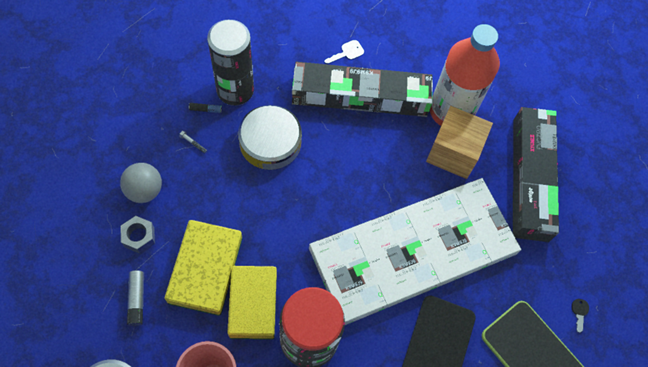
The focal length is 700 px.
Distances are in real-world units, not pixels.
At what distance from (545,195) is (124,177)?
0.543 meters

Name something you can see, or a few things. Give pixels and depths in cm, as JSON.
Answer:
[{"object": "nut", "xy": [133, 226], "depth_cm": 89.5}, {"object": "box", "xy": [535, 175], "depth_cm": 92.3}, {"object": "battery", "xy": [135, 298], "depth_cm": 85.3}]

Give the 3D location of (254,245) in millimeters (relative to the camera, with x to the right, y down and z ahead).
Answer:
(-90, 81, 906)

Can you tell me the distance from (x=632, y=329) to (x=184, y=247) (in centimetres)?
57.5

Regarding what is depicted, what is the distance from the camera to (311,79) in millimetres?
963

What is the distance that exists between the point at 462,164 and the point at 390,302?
8.29 inches

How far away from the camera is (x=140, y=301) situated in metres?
0.855

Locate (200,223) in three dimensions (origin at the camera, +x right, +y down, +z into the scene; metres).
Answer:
(-0.156, 0.051, 0.887)

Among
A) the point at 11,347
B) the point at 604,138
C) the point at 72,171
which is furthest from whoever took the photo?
the point at 604,138

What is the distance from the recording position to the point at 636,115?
39.87 inches

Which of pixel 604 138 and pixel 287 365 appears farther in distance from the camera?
pixel 604 138

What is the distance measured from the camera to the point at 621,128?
1.002 m

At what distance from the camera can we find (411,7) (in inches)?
42.03

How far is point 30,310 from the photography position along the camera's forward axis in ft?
2.816

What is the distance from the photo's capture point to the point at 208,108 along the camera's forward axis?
97.0 centimetres

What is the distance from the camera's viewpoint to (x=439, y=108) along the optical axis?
960mm

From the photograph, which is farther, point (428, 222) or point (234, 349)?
point (428, 222)

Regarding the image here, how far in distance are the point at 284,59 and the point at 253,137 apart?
0.155 meters
